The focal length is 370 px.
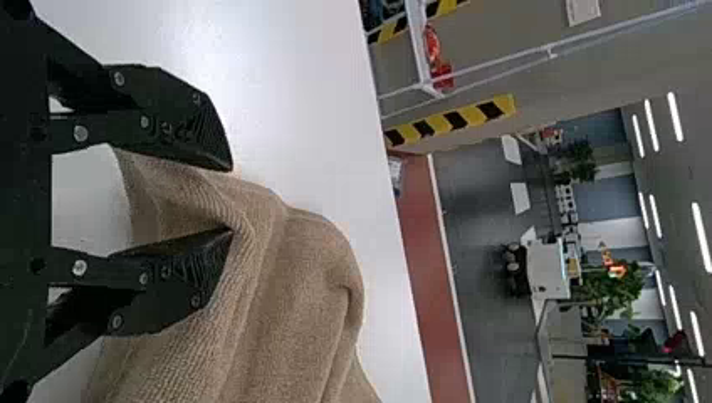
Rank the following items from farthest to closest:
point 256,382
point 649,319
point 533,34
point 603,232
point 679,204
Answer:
point 603,232
point 649,319
point 679,204
point 533,34
point 256,382

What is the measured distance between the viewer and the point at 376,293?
0.424 metres

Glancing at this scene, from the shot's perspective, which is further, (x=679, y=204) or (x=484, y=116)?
(x=679, y=204)

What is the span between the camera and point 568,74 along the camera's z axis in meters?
1.691

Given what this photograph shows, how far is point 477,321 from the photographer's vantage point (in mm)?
3375

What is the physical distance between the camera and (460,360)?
9.312 ft

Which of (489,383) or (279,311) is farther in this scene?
(489,383)

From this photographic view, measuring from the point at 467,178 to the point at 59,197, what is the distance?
402.3cm

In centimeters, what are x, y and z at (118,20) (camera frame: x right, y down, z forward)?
(-14.7, -11.1, 22.3)

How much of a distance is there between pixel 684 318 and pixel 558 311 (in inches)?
145.10

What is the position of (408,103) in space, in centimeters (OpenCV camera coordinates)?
(30.3, -55.8, 209.7)

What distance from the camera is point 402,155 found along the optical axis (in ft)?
8.440

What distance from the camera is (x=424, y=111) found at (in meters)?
2.064

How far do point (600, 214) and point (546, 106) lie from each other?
1130.3cm

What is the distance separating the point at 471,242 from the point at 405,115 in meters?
1.951

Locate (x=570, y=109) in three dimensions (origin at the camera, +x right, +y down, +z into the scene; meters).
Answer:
(1.236, -0.521, 2.086)

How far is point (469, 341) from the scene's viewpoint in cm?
307.7

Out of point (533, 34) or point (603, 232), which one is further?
point (603, 232)

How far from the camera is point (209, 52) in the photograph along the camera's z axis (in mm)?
277

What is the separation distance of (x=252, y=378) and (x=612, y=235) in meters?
13.337

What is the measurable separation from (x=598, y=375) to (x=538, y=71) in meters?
9.819

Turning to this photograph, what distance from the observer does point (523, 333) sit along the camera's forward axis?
492.2 cm

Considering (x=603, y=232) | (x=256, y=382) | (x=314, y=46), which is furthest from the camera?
(x=603, y=232)
